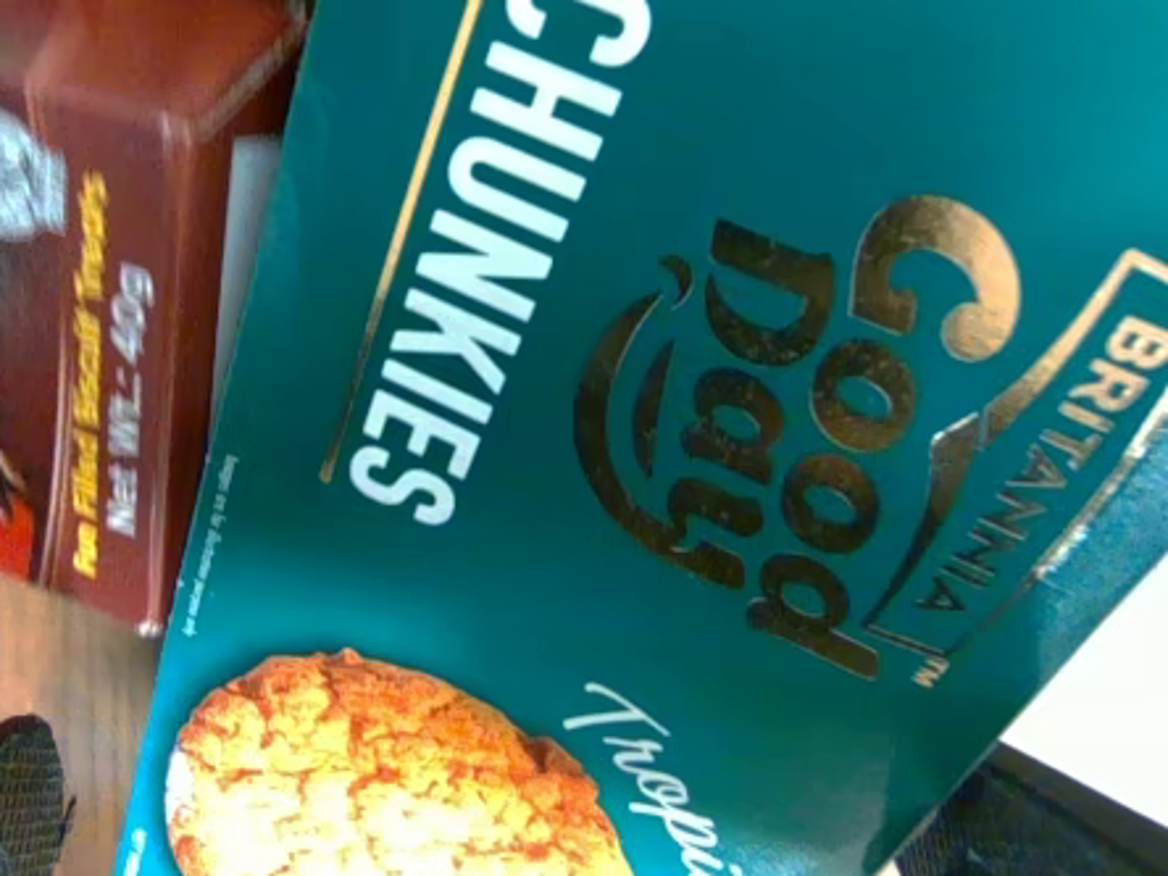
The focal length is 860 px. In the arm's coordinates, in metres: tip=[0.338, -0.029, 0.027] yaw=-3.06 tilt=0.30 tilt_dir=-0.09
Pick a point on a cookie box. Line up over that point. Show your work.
Cookie box: at (682, 527)
Going straight down, the gripper lands at: (458, 783)
Gap right in the image ~ 0.021 m
Gap up in the image ~ 0.036 m
Image right, in the arm's axes = (cos(yaw), sin(yaw)) = (cos(-3.06), sin(-3.06)) = (-0.997, -0.082)
Image up, in the arm's axes = (-sin(yaw), cos(yaw)) = (0.082, -0.997)
Move = gap right * image right + gap up * image up = 0.021 * (-0.997, -0.082) + 0.036 * (0.082, -0.997) = (-0.018, -0.038) m
Target = tip + move = (0.338, -0.029) + (-0.018, -0.038) = (0.320, -0.067) m
Distance to move = sqrt((-0.018)**2 + (-0.038)**2) = 0.042 m
Already lined up (within 0.02 m)? 0.042 >= 0.02, so no
